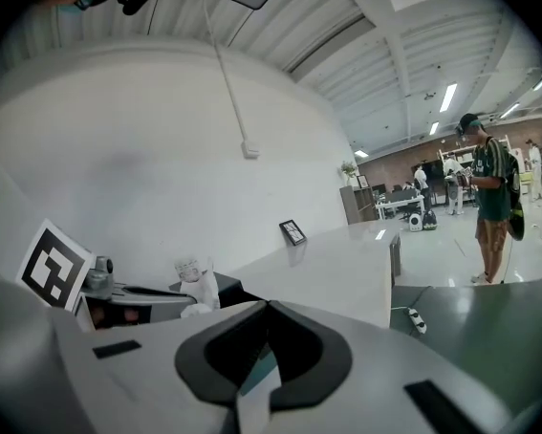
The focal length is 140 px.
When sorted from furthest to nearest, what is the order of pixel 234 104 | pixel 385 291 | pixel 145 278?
pixel 234 104
pixel 145 278
pixel 385 291

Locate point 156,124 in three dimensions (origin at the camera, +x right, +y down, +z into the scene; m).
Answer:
(-0.507, -0.425, 0.488)

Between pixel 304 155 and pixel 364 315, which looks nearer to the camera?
pixel 364 315

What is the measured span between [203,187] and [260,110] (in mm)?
733

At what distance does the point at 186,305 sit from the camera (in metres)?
0.136

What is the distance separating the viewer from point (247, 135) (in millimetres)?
775

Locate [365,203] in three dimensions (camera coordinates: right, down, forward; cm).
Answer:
(111.7, -17.7, 154.4)

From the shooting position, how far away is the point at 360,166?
4730 millimetres

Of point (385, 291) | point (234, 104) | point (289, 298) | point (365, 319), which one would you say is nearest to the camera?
point (365, 319)

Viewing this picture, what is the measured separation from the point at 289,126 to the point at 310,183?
49.1 centimetres

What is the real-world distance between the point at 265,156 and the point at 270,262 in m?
0.618

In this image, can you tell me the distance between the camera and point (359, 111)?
7.703 ft

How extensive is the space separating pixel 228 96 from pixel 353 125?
10.906 feet

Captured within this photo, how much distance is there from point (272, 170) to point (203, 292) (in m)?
0.807

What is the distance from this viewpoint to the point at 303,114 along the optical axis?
1.275m

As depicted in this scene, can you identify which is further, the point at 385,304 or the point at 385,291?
the point at 385,291

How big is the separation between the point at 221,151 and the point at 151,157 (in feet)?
1.060

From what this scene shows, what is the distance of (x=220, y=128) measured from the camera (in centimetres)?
68.8

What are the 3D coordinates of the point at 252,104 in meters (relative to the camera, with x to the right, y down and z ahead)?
(-0.120, -0.779, 0.866)

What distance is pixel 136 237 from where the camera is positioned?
0.400 m

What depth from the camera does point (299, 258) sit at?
56.2 cm

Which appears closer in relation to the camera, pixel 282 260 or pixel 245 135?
pixel 282 260

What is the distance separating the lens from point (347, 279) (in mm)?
316
